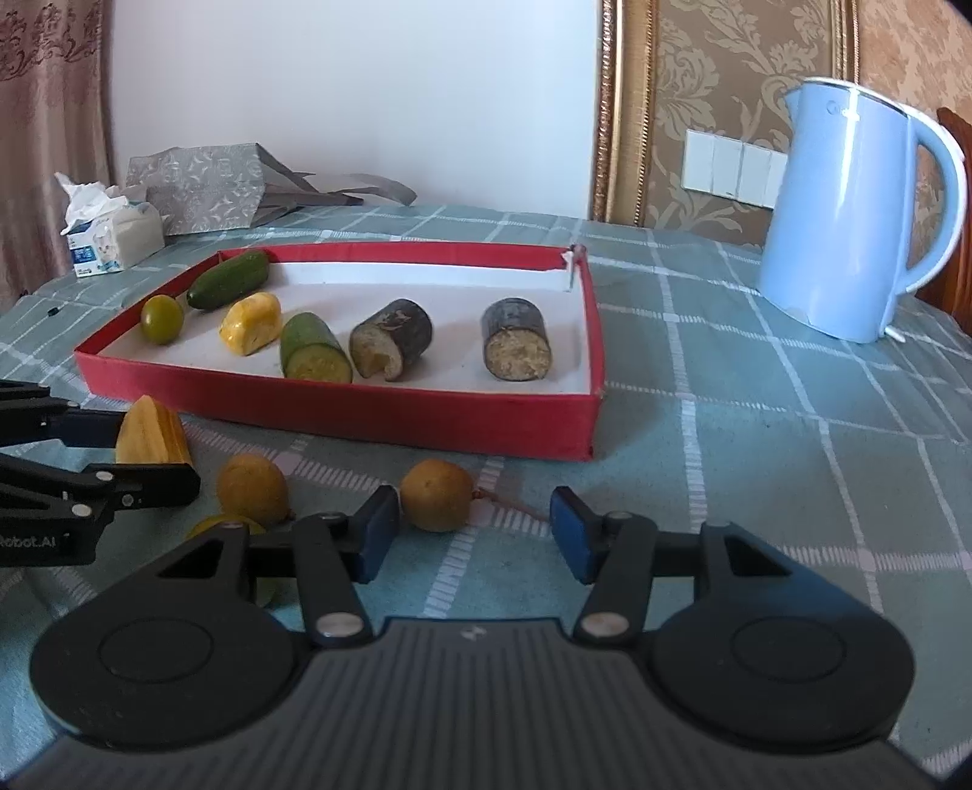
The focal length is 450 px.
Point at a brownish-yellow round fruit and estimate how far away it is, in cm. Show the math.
Location: (435, 496)
Endpoints: (409, 471), (468, 523)
Apparent size = √((468 − 409)² + (523 − 471)²) = 79 px
Real size ≈ 2.9 cm
Distance from the camera = focal length × real size / apparent size = 450 × 2.9 / 79 = 16.5 cm
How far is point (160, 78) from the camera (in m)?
0.709
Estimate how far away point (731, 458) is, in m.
0.193
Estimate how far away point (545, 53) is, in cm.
57.5
